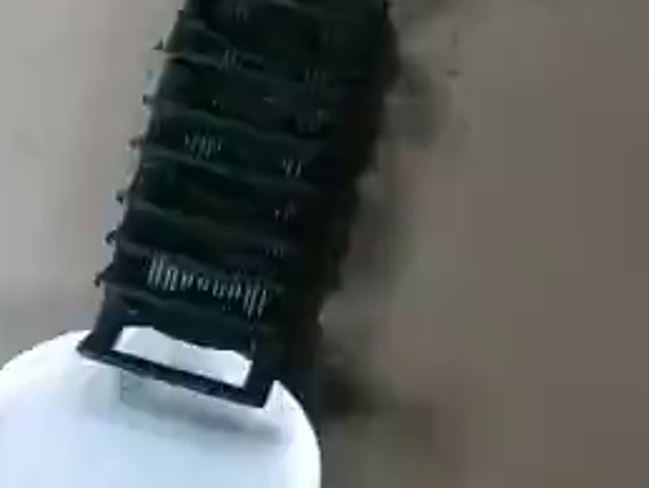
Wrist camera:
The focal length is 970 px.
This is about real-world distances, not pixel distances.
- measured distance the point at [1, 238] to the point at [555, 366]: 34.3cm
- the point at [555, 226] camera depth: 57.5cm
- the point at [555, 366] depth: 58.4cm
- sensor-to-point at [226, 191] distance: 54.5cm
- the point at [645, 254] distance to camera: 57.4cm
